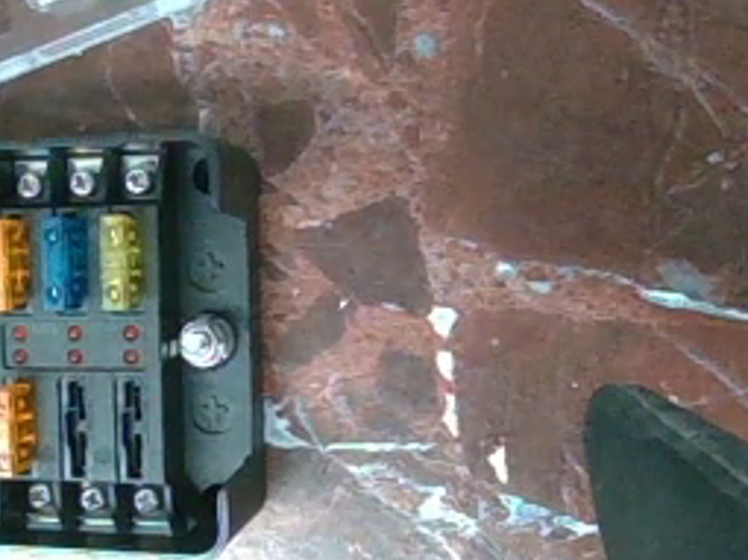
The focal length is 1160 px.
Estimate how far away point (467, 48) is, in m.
0.241
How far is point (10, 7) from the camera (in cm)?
24.5
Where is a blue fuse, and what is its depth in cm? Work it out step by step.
Position in the image: (66, 233)
Edge pixels: (64, 215), (64, 309)
Size in pixels = 309 - 215 = 94 px
Actual size ≈ 1.9 cm
Depth = focal length * actual size / size in pixels = 1160 * 1.9 / 94 = 23.4 cm
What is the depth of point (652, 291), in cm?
23.3
